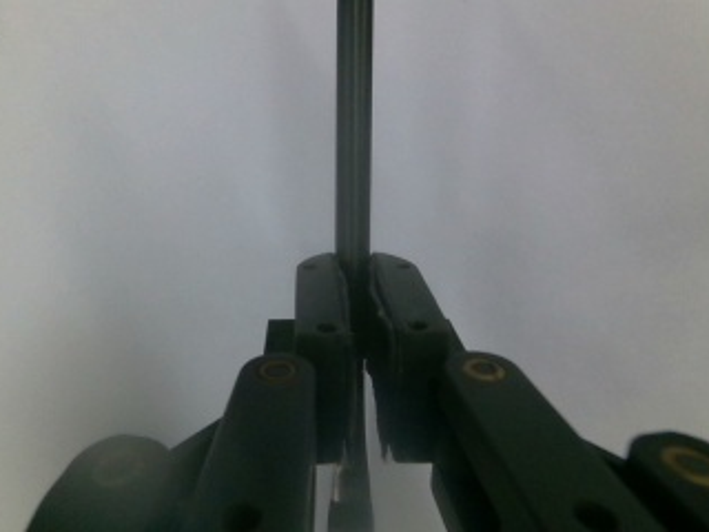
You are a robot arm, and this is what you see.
camera depth of the point at (304, 342): 2.9 inches
camera depth of the point at (56, 364): 6.1 inches
camera depth of the point at (298, 165): 6.3 inches
camera depth of the point at (605, 309): 6.1 inches
camera depth of the point at (444, 497): 2.9 inches
